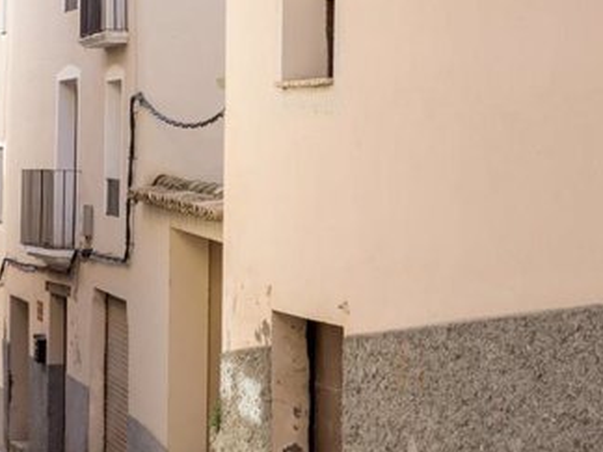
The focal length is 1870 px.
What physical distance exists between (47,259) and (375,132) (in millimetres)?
11532

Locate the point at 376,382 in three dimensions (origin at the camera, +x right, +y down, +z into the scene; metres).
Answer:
(0.41, 0.85, 10.20)

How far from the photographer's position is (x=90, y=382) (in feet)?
66.4

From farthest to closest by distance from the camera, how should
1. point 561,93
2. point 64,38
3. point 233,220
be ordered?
1. point 64,38
2. point 233,220
3. point 561,93

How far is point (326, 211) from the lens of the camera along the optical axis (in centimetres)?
1087

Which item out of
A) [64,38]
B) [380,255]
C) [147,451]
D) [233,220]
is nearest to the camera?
[380,255]

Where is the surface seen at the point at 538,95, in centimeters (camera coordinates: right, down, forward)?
(106, -59, 846)

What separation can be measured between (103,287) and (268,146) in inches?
325

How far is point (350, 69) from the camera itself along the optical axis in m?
10.6

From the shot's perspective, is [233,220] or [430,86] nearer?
[430,86]

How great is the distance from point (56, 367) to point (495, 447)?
14413 mm

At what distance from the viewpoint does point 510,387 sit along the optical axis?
343 inches

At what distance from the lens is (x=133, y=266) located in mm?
18406

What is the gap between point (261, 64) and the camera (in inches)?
468

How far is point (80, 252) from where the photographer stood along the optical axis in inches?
810

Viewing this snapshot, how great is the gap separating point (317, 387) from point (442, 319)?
233 cm

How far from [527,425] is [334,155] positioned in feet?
8.94

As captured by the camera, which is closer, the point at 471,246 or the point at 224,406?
the point at 471,246

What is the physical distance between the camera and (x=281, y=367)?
11.7 meters

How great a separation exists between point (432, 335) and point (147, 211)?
8499mm

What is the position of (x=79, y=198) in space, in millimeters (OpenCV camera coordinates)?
(-2516, -316, 21038)

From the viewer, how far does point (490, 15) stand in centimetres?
891
